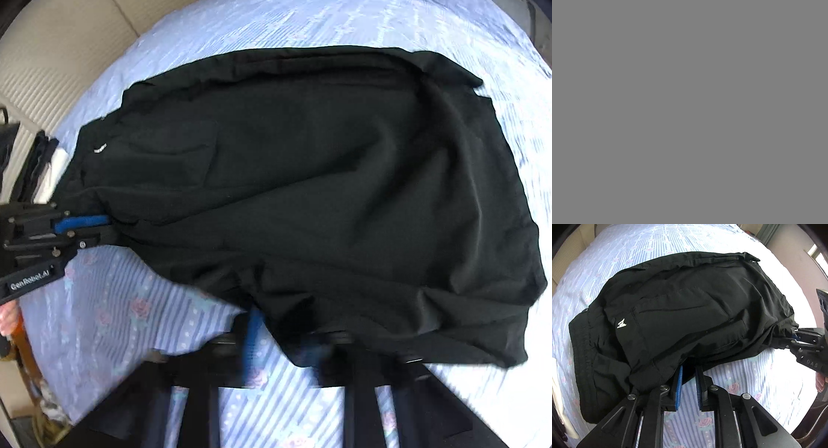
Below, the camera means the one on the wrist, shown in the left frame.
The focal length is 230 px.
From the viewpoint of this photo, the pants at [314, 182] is 12.5 cm away.
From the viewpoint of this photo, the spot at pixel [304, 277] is 11.6 cm away.
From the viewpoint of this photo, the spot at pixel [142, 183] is 15.5 cm away.
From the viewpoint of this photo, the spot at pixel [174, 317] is 13.9 cm away.
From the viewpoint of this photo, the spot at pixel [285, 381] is 11.2 cm away.
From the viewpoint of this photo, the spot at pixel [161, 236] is 13.8 cm away.
